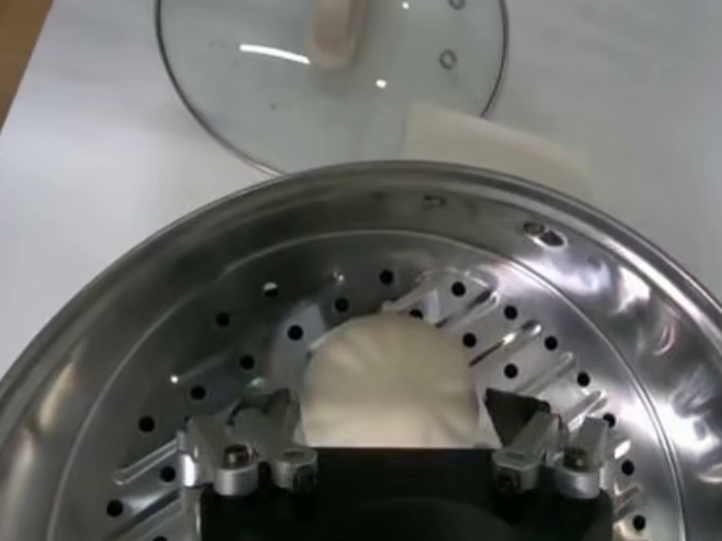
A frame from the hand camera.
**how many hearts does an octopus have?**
An octopus has three hearts.

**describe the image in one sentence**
A gripper is at a pale, pleated bun in a round steamer tray with holes, with a clear lid lying behind it on a white surface.

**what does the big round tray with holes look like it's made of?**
Shiny metal, likely stainless steel

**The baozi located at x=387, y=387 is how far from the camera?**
around 8.8 inches

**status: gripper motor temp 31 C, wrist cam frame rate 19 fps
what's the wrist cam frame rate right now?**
19 fps

